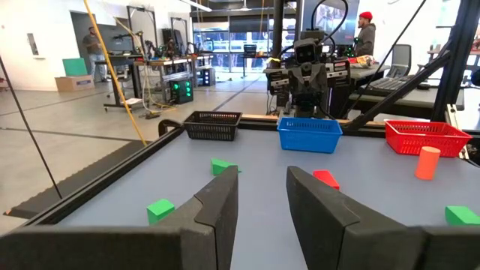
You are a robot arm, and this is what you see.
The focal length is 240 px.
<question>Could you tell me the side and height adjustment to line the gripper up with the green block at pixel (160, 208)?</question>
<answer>Left by 12.6 cm; down by 15.7 cm</answer>
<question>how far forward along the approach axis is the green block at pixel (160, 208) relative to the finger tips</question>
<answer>19.1 cm</answer>
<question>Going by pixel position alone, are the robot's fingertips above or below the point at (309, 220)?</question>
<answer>Above</answer>
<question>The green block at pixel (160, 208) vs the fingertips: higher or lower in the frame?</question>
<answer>Lower</answer>
